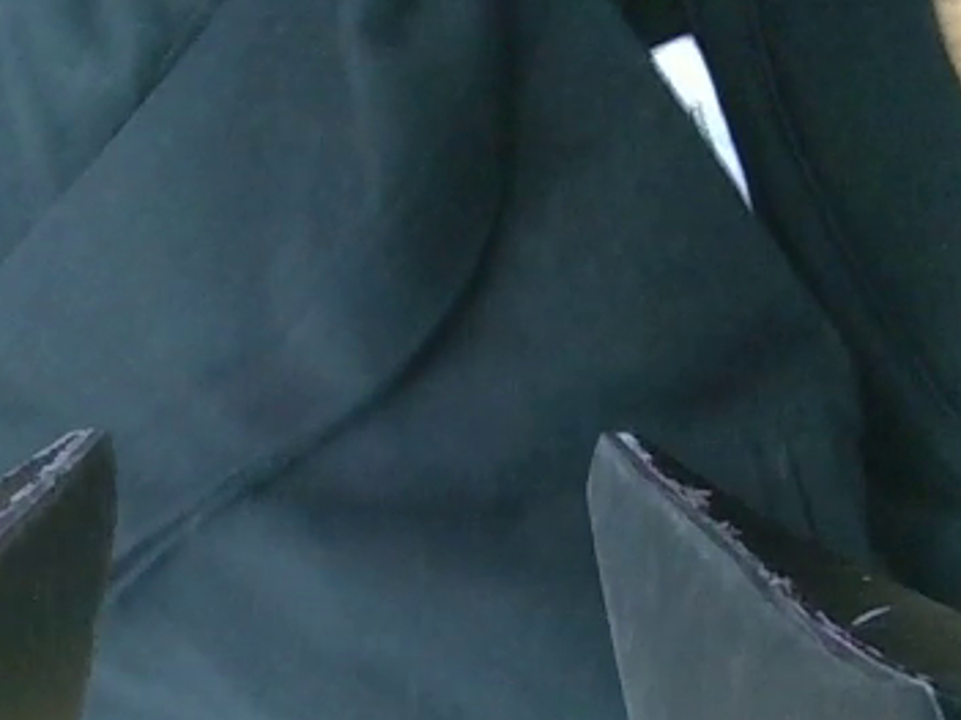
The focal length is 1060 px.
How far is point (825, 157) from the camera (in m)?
0.17
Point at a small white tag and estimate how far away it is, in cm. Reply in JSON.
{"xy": [680, 61], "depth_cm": 17.3}
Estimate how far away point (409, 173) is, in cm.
19.5
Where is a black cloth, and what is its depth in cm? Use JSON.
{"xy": [231, 127], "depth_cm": 22.4}
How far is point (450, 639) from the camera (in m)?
0.21
